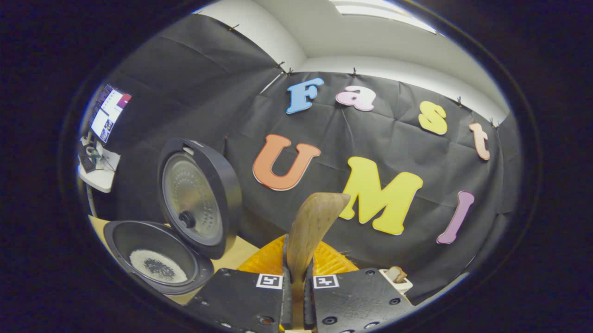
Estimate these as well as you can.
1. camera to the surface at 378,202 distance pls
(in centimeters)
54.0
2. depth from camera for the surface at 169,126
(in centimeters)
71.1
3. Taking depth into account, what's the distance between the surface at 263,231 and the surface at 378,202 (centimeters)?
52.9
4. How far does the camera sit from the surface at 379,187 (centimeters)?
55.3
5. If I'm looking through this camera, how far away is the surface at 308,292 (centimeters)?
6.0
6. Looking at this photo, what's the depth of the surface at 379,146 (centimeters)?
59.2
